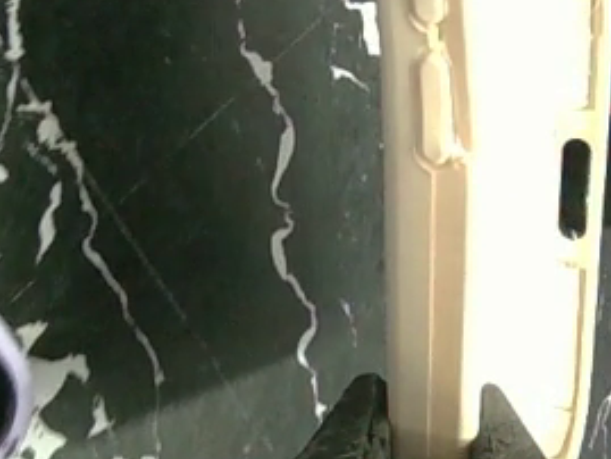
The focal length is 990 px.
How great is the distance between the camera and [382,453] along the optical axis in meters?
0.11

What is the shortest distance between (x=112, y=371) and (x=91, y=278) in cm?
1.7

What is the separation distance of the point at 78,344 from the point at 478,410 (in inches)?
3.04

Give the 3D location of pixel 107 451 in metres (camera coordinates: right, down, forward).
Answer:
(-0.034, 0.039, 0.178)

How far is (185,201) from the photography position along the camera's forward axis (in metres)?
0.18

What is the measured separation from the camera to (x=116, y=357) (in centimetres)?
17.6

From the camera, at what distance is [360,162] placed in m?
0.21

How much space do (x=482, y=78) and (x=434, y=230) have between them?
17 millimetres

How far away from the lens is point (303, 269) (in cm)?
20.3

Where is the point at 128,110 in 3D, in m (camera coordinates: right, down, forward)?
(-0.029, -0.019, 0.169)

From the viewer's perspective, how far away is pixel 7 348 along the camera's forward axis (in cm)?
14.7

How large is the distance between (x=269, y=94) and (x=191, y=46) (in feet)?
0.06

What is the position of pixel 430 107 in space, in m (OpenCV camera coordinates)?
(0.013, -0.012, 0.102)

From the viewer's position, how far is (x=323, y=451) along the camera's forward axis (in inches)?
4.36

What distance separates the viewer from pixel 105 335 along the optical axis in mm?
173

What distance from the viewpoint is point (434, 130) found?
0.10 metres

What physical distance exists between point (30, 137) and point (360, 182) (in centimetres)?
7.4
